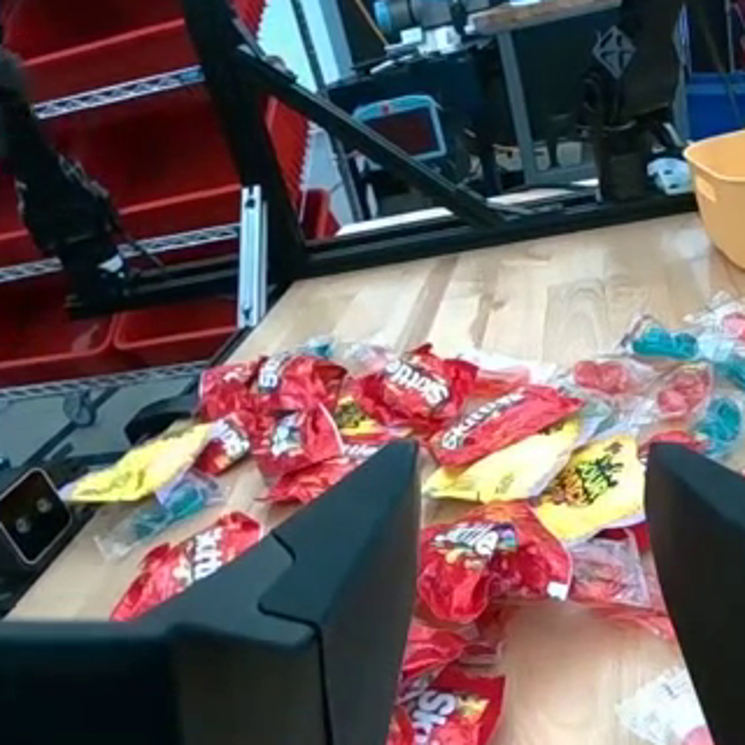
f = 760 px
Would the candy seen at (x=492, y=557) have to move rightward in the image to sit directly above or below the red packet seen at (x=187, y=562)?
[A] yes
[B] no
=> B
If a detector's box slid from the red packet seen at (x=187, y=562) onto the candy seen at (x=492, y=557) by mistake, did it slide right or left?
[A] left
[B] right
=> B
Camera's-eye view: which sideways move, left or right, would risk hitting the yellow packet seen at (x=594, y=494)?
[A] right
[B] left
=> A
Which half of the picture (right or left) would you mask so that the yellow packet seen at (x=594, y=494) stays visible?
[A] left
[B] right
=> A
